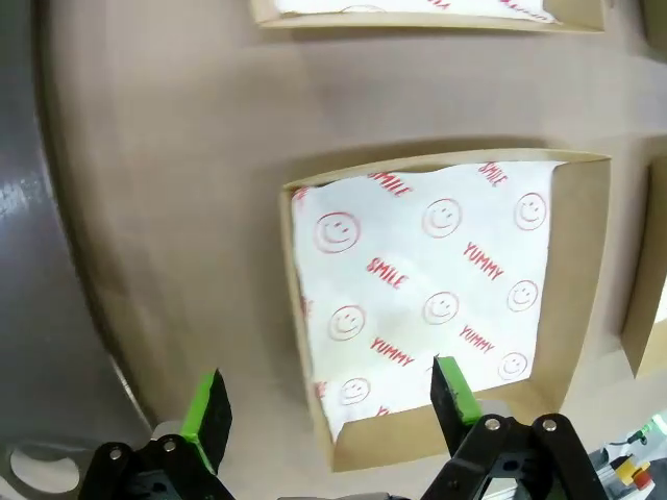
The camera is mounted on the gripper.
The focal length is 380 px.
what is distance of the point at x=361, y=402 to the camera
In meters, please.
roughly 0.189 metres
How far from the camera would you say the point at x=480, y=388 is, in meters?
roughly 0.195 metres
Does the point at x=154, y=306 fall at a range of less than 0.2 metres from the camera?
yes
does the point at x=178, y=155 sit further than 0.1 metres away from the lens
yes
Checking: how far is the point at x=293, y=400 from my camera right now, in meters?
roughly 0.185 metres
